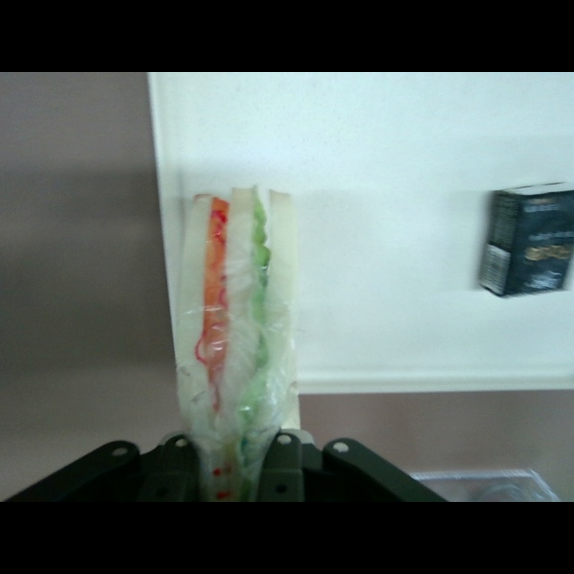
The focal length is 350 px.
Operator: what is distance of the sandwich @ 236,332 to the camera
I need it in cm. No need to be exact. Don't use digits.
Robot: Thirteen centimetres
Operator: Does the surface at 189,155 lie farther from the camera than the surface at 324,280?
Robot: No
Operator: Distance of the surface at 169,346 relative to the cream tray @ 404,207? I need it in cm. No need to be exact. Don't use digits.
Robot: Twenty-one centimetres
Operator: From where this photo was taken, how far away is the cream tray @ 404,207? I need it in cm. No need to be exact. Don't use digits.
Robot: Twenty-four centimetres
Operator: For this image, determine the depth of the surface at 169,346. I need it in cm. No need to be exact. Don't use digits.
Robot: Twenty-eight centimetres
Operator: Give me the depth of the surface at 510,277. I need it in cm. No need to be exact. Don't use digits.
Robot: Twenty-four centimetres
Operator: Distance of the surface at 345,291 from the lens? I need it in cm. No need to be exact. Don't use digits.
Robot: Twenty-seven centimetres
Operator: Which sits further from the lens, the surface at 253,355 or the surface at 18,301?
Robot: The surface at 18,301
